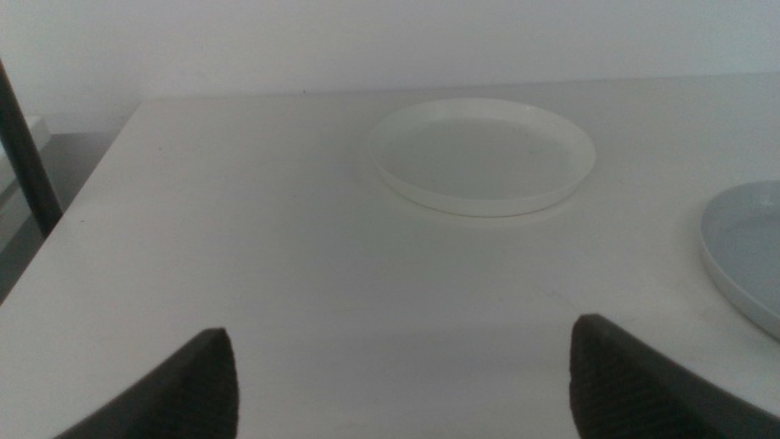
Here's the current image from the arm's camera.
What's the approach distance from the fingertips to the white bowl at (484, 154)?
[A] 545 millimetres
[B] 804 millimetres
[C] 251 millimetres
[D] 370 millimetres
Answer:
[D] 370 millimetres
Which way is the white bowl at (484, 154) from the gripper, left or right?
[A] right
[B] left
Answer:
[A] right
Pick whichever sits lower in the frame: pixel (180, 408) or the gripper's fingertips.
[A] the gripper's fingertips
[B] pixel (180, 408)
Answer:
[B] pixel (180, 408)
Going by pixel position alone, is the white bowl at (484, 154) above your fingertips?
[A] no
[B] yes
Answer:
[B] yes
